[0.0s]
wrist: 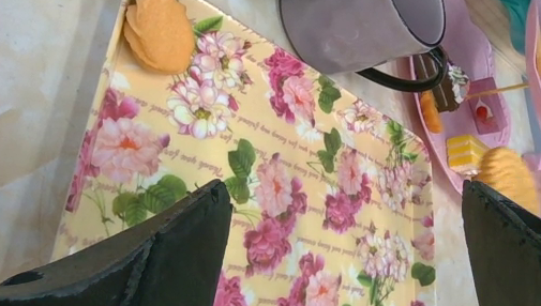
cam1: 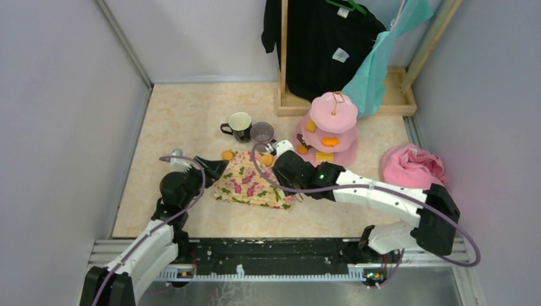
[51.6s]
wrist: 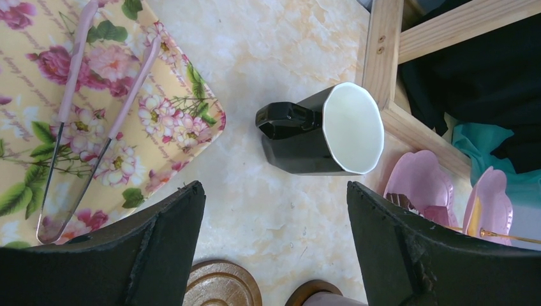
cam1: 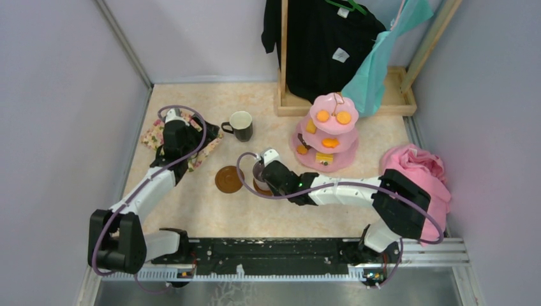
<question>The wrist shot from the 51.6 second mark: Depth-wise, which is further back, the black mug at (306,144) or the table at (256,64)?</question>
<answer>The table</answer>
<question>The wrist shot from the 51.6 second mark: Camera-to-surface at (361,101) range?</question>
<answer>Approx. 10.4 inches</answer>
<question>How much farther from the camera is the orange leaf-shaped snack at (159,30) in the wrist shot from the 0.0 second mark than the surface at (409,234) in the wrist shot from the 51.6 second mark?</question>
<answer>5.7 inches</answer>
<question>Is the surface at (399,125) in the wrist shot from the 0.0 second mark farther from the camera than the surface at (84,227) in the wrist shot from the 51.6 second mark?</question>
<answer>Yep</answer>
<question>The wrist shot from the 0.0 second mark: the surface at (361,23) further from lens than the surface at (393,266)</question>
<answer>Nope</answer>
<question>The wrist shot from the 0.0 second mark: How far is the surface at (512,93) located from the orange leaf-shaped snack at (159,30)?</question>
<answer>Approx. 26.0 inches</answer>
